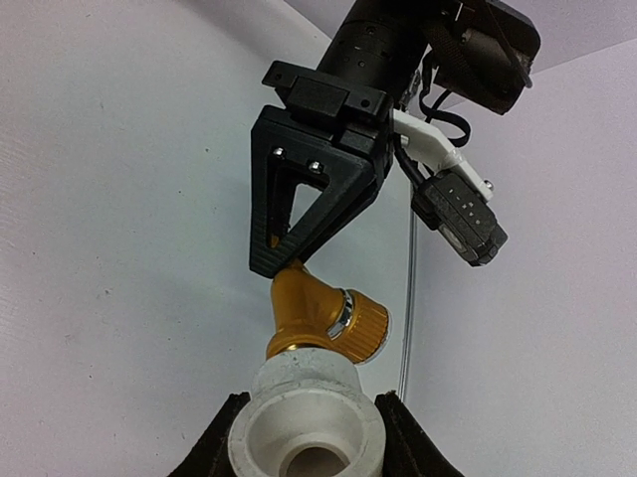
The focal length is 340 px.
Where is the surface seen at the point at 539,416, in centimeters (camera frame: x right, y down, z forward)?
(30.7, 23.9, 34.7)

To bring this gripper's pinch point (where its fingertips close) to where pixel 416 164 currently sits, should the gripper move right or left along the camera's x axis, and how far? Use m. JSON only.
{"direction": "right", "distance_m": 0.063}

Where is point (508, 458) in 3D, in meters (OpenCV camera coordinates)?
(0.271, 0.303, 0.351)

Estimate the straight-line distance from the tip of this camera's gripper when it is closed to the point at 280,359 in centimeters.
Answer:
2.1

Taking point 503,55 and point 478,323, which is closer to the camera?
point 503,55

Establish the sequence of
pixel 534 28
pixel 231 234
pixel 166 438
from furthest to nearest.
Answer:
1. pixel 231 234
2. pixel 166 438
3. pixel 534 28

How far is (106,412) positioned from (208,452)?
23.0cm

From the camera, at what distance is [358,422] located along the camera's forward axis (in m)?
0.076

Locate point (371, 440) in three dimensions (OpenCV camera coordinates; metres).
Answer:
(0.014, 0.046, 0.068)

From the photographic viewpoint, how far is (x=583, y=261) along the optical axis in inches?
14.92

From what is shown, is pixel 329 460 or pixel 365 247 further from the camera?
pixel 365 247

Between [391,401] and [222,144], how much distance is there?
0.325 meters

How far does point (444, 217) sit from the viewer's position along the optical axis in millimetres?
163

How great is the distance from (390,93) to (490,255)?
0.105 metres

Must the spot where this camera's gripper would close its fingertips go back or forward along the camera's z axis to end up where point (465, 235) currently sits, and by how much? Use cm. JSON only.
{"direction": "forward", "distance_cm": 6.4}

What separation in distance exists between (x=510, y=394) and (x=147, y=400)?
0.450 metres

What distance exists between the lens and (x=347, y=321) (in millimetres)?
171

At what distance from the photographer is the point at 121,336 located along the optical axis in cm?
24.5

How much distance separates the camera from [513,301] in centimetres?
44.4

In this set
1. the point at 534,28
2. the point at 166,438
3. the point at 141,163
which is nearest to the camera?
the point at 534,28

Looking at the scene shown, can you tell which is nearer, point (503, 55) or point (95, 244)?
point (503, 55)

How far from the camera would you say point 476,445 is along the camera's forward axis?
394 mm

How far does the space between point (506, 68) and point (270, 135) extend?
0.469 ft

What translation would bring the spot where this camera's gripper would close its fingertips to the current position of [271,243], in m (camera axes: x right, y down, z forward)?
(-0.024, -0.049, 0.091)

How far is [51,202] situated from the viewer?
0.222m

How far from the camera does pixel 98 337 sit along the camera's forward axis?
0.231m

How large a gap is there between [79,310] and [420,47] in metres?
0.311
